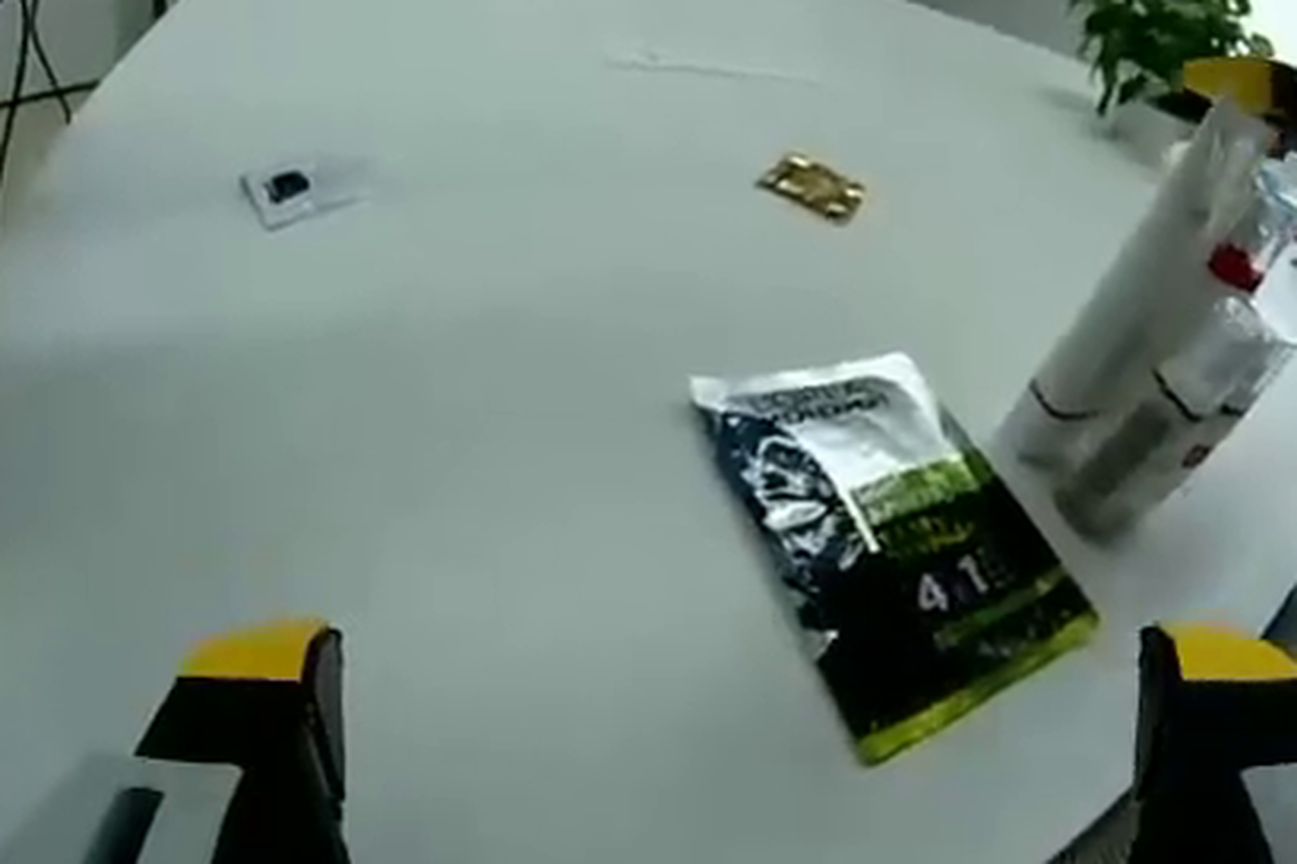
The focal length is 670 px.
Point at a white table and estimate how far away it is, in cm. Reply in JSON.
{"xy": [349, 400], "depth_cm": 21.9}
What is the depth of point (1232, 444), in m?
0.37
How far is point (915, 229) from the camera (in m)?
0.44
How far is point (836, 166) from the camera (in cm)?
48.3
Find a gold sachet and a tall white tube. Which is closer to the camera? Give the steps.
Gold sachet: at (811, 185), depth: about 43.7 cm
Tall white tube: at (1121, 321), depth: about 24.4 cm
Depths: 24.4 < 43.7
Closer: tall white tube
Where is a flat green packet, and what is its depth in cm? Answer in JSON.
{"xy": [893, 552], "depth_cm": 23.4}
